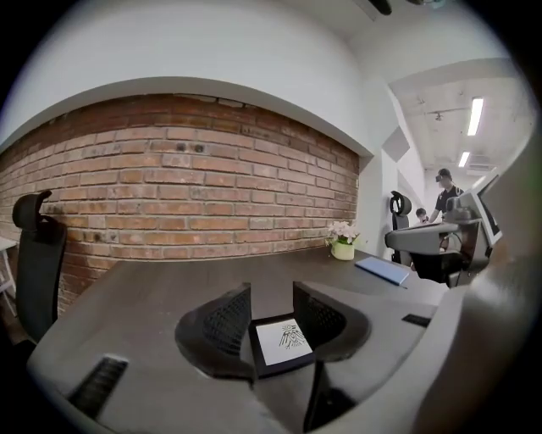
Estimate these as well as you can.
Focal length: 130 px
What's the camera's distance to the surface at x=209, y=272? Answer in millimetres. Return JSON.
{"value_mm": 394}
Pick the nearer of the surface at x=291, y=308 and the surface at x=321, y=223. Return JSON.
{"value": "surface at x=291, y=308"}
How far away from the viewer does the surface at x=174, y=117 sit? Answer in millimetres. Return JSON.
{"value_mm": 359}
